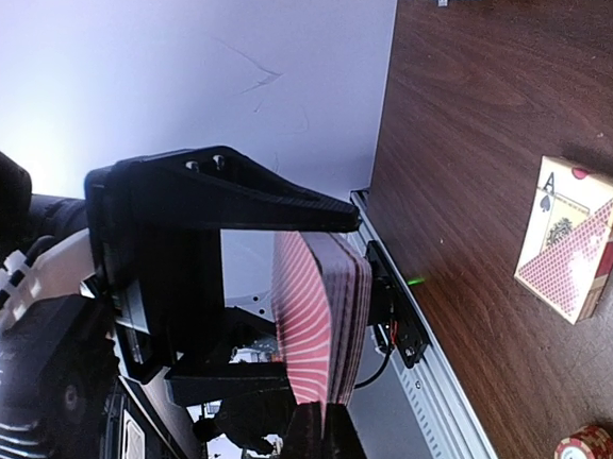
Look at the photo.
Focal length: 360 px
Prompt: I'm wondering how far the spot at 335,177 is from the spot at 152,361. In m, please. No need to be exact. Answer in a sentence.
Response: In the real scene, the spot at 152,361 and the spot at 335,177 are separated by 0.49 metres, point to point.

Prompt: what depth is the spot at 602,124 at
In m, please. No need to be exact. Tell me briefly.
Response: The spot at 602,124 sits 0.16 metres from the camera.

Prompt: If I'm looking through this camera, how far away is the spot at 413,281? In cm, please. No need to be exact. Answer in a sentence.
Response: The estimated depth of the spot at 413,281 from the camera is 44 centimetres.

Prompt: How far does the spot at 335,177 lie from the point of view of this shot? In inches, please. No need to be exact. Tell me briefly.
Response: The spot at 335,177 sits 24 inches from the camera.

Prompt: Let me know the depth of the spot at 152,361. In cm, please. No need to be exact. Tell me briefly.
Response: The depth of the spot at 152,361 is 15 centimetres.

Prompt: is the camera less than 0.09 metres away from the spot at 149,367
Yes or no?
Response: No.

